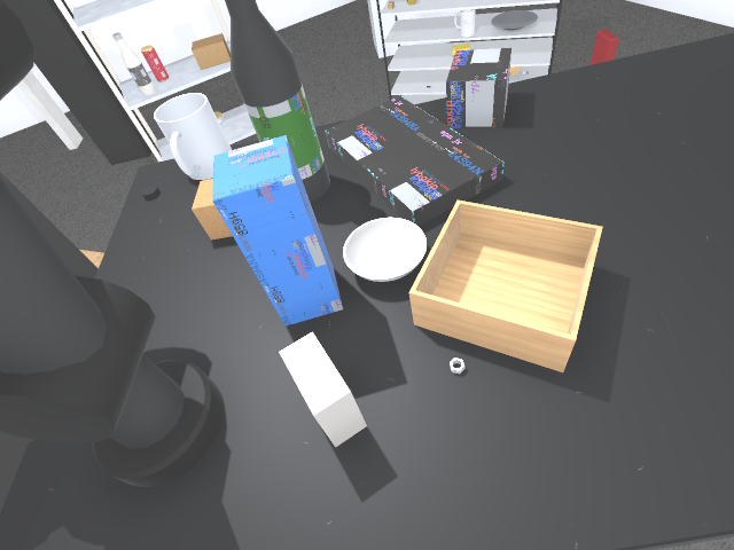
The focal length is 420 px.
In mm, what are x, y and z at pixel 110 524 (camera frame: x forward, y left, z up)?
(374, 226, -220)

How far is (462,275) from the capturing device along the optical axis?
0.478 meters

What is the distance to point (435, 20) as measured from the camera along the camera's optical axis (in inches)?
89.04

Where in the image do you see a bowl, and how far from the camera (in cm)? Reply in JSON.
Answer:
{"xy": [384, 249], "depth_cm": 52.3}

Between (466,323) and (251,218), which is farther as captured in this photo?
(466,323)

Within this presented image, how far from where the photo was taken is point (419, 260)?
46.9cm

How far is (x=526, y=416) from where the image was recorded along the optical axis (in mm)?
371

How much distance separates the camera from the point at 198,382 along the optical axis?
1.345 ft

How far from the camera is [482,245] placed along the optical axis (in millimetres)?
501

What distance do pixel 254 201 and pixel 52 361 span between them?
176mm

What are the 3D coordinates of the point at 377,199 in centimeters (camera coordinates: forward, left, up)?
(59.1, -1.5, 10.5)

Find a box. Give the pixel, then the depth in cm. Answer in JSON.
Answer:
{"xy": [413, 159], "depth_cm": 58.4}

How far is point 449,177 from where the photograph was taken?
548mm

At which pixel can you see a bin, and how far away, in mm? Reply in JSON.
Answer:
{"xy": [507, 282], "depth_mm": 461}

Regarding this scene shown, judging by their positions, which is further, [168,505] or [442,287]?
[442,287]

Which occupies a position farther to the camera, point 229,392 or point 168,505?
point 229,392

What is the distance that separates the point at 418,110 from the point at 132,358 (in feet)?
1.753

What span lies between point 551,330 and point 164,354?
40.8cm

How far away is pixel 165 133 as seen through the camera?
2.104 feet

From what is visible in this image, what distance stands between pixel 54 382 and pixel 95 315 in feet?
0.157
